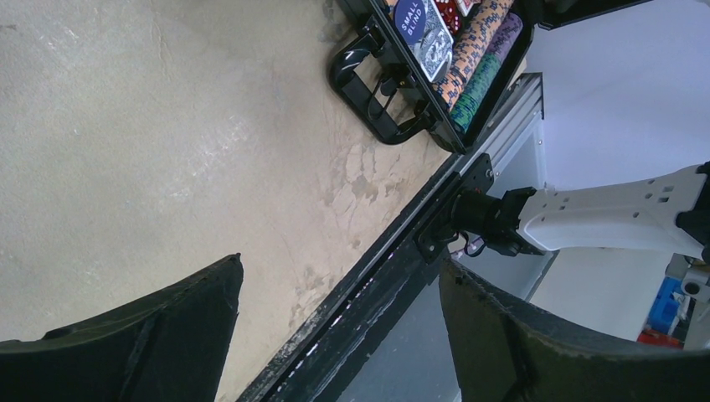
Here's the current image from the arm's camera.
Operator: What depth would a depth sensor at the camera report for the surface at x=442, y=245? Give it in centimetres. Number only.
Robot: 56.6
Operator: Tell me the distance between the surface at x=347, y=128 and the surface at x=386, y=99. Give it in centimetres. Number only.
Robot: 5.3
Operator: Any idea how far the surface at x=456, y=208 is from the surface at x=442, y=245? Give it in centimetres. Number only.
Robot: 6.4
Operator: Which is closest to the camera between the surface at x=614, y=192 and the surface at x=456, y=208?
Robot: surface at x=614, y=192
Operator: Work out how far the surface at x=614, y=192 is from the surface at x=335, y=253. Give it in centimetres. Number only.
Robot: 29.7
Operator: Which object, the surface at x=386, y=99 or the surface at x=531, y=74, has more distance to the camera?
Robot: surface at x=531, y=74
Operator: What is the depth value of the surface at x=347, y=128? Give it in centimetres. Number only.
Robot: 39.0
